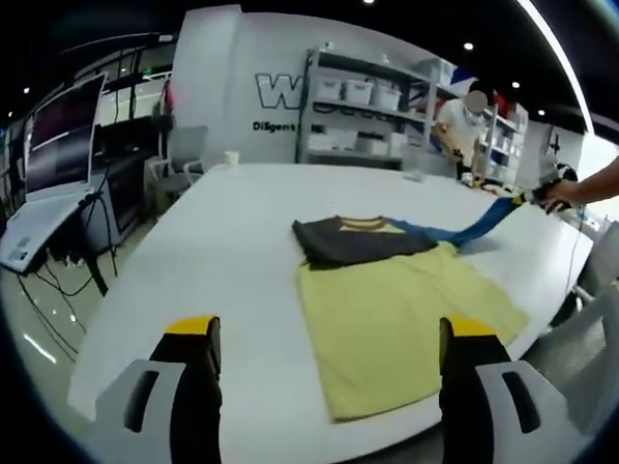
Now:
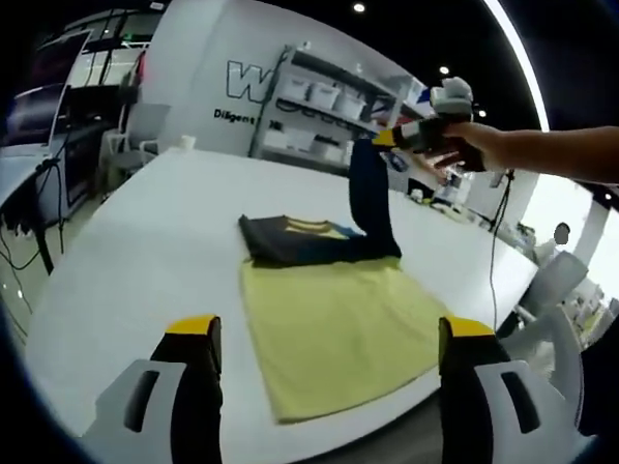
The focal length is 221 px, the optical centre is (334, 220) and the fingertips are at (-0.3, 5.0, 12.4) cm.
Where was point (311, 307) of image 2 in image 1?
[369, 304]
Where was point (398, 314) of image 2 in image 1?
[456, 304]
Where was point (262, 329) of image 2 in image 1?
[320, 331]
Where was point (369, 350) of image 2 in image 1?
[427, 343]
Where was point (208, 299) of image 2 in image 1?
[264, 306]
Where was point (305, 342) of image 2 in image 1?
[364, 339]
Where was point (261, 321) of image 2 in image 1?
[319, 323]
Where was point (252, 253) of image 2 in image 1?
[307, 256]
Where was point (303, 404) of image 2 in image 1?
[360, 402]
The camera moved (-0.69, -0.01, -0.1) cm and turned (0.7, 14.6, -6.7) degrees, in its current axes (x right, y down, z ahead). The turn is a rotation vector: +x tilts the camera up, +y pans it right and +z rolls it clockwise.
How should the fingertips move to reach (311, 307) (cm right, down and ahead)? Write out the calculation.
In image 1: (369, 304)
Lens distortion: small
Corrected for the turn = (369, 304) rotated by (-0.7, -14.6, 6.7) degrees = (302, 307)
Disparity in x = 302 - 311 = -9 px, too small to triangulate
Depth by eye ≈ 29.1 cm
Right of the camera ≈ -3.3 cm
Down from the camera ≈ 12.1 cm
Offset = (right, down, depth) - fingertips = (-3.3, 12.1, 29.1) - (-0.3, 5.0, 12.4) = (-3.0, 7.1, 16.7) cm
Between the fingers? no
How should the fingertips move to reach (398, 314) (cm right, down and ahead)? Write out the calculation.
In image 1: (456, 304)
Lens distortion: too large to triangulate
Depth by eye ≈ 32.9 cm
Right of the camera ≈ 10.5 cm
Down from the camera ≈ 15.4 cm
Offset = (right, down, depth) - fingertips = (10.5, 15.4, 32.9) - (-0.3, 5.0, 12.4) = (10.8, 10.4, 20.5) cm
Between the fingers? no
